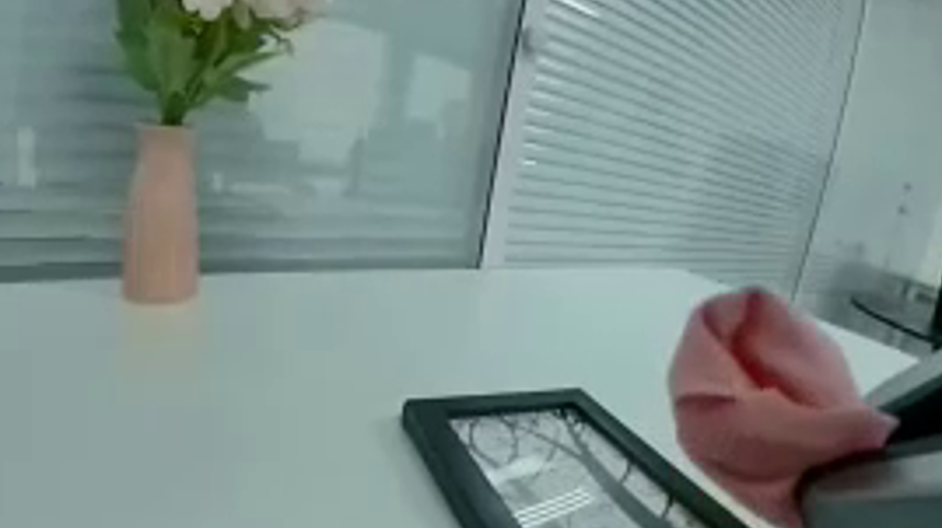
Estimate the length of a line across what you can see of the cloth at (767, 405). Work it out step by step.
Actual size: about 5.4 cm
Edges: (684, 332), (833, 463)
Size in the image = sqrt((833 - 684)^2 + (463 - 332)^2) = 198 px
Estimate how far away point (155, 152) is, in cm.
30.8
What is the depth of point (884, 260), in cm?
200.7
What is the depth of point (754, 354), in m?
0.138
